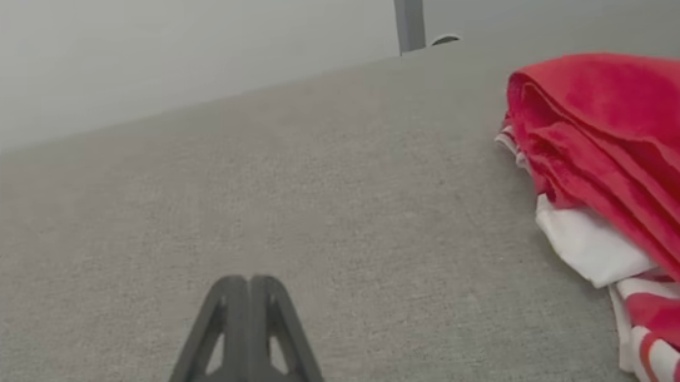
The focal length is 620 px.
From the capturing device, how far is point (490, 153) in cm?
32.8

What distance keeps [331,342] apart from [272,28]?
44.7 cm

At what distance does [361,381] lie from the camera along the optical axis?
0.233m

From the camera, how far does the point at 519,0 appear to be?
29.04 inches

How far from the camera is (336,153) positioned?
13.70 inches

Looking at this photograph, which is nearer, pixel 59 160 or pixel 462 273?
pixel 462 273

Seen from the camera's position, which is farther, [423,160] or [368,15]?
[368,15]

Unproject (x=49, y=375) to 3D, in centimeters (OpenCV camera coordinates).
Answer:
(-12.5, 8.0, 25.1)

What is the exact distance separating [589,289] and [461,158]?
0.099m

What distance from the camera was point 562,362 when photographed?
0.759 feet

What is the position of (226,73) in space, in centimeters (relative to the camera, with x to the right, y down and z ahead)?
(-12.2, -12.5, 64.8)

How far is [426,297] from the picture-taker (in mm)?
260

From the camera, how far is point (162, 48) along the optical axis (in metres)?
0.623

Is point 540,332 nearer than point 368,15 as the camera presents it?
Yes

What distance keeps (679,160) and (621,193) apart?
2.2 cm

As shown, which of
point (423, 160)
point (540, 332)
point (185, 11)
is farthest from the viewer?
point (185, 11)

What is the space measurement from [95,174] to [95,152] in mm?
39

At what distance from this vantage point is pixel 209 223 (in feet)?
1.030

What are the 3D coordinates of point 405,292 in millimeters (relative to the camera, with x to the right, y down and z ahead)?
(26, 42, 263)

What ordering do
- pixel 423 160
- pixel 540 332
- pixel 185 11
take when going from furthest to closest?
pixel 185 11
pixel 423 160
pixel 540 332

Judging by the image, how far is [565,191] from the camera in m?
0.258

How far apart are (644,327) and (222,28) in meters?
0.498

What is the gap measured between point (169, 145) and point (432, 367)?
23.3 cm
